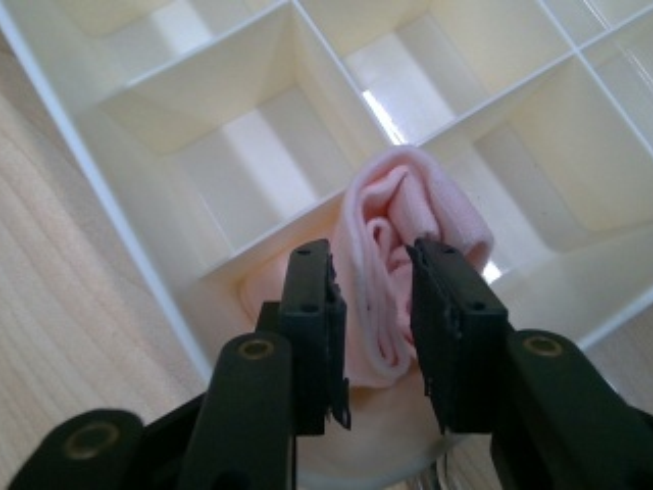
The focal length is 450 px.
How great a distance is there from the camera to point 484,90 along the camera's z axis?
0.176 m

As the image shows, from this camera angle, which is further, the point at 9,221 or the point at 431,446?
the point at 9,221

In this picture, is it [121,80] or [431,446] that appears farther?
[121,80]

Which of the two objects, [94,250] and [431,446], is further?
[94,250]

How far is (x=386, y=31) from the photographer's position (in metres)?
0.177

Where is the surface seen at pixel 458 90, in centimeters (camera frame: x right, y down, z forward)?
(5.3, -6.2, 17.6)

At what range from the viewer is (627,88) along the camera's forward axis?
176 mm

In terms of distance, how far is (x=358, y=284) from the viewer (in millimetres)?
96

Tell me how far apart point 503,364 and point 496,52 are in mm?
131

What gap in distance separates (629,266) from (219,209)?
133mm

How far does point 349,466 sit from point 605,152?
0.124 meters

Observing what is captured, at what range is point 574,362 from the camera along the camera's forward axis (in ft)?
0.206

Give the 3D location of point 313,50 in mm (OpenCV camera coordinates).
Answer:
(-4, -60, 137)

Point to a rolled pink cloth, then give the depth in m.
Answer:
(403, 235), 0.102 m

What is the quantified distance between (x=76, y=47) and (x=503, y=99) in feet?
0.456

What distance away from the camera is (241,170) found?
0.169m

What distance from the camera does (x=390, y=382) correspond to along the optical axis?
0.101 m

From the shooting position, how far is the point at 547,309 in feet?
0.523
